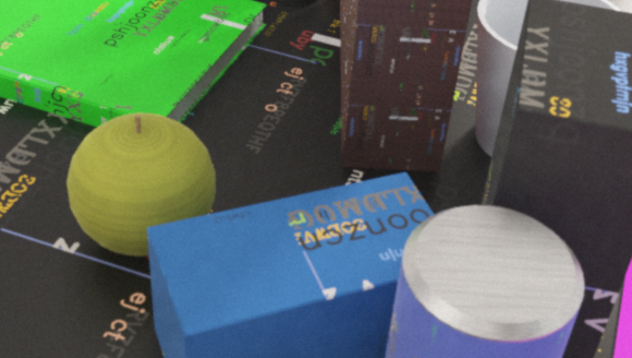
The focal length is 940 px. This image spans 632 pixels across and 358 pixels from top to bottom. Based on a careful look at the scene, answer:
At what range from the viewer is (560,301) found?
32.2cm

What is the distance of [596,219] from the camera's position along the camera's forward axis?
37.6 centimetres

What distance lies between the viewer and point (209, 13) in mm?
644

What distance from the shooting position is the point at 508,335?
0.313 meters

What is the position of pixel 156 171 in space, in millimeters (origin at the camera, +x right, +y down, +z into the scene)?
(-76, -3, 451)

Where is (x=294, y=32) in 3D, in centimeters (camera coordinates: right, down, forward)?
(-1.5, -10.4, 66.5)

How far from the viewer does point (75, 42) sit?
1.994 feet

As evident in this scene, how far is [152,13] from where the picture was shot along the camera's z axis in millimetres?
639

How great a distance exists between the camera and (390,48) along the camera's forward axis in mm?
500

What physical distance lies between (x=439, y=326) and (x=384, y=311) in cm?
8.9

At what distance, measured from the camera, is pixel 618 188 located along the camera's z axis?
36.3cm

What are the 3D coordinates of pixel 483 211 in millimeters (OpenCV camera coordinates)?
(64, 12, 354)

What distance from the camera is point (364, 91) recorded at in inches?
20.44
